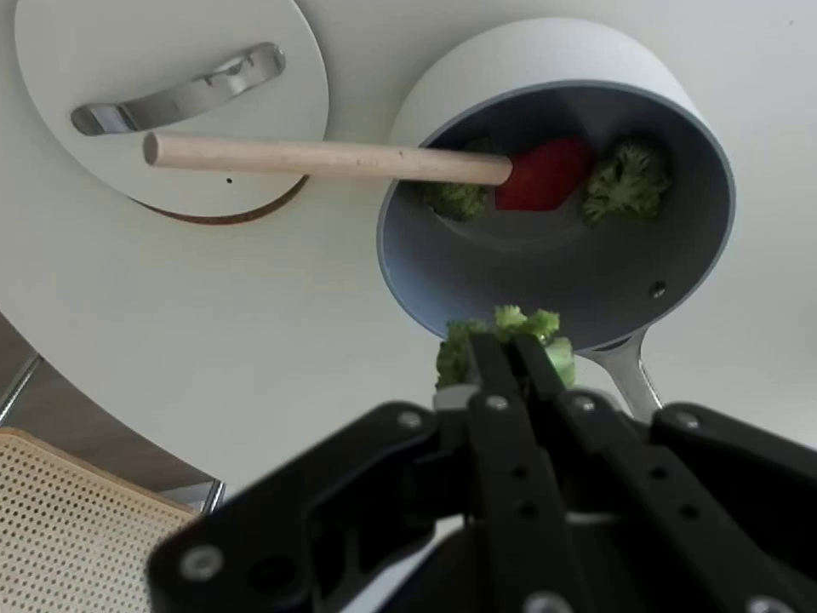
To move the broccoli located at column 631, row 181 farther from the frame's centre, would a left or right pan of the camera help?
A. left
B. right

A

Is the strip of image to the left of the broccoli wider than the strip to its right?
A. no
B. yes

B

